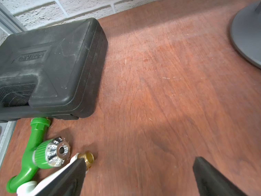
What's the horizontal offset of the green hose fitting @ (36,150) from the tool tip in this view? A rough figure will do.
left: 6 in

Need the left-right offset of the black plastic case @ (40,64) wrt the fingertips. A rough figure will do.
left: 7 in

Forward gap along the tool axis between gripper tips and the black plastic case @ (40,64)? A rough figure will do.
~5 in

